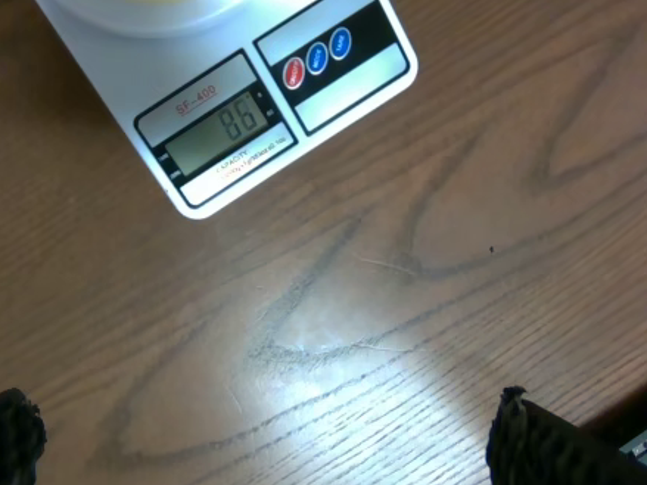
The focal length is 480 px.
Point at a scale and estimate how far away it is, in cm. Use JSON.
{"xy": [235, 74], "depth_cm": 24.2}
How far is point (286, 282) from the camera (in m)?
0.28
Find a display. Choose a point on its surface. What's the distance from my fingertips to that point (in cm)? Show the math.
Where the fingertips would meet: pixel (266, 426), depth ≈ 9.5 cm
Display: pixel (229, 126), depth ≈ 24.8 cm
Ahead = object depth − fingertip depth = 24.8 − 9.5 = 15.3 cm
Right of the fingertips ≈ -2.1 cm
Down from the fingertips ≈ -10.2 cm
Straight-line distance = √(ahead² + right² + down²) = √(15.3² + (-2.1)² + (-10.2)²) = 18.5 cm
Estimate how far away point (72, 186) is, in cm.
26.2
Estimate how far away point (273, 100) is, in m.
0.25
